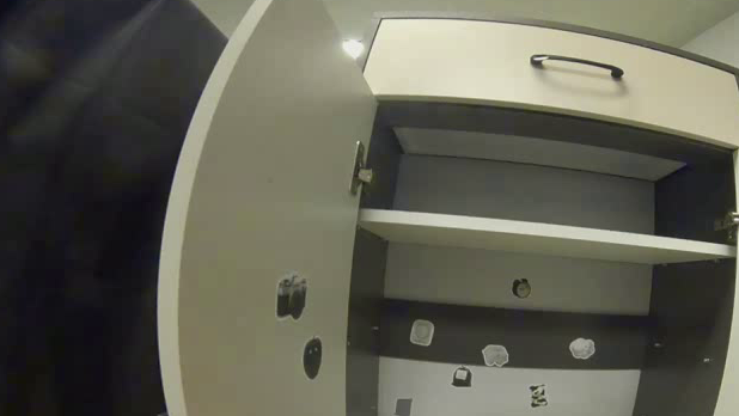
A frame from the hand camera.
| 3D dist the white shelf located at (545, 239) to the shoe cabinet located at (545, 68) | 22.0 cm |
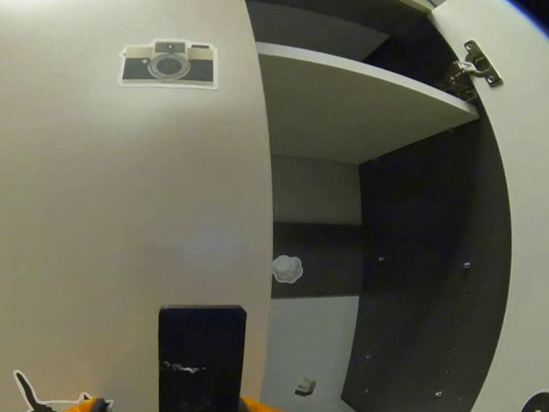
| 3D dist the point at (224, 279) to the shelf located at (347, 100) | 21.6 cm |
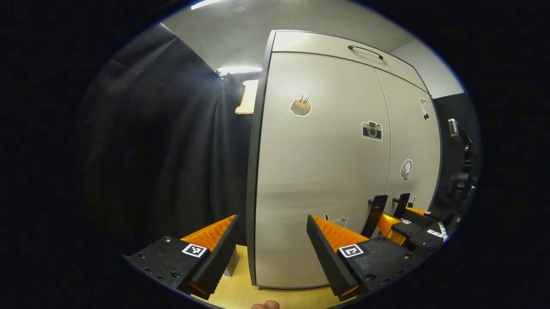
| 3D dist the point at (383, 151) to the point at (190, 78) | 80.9 cm |
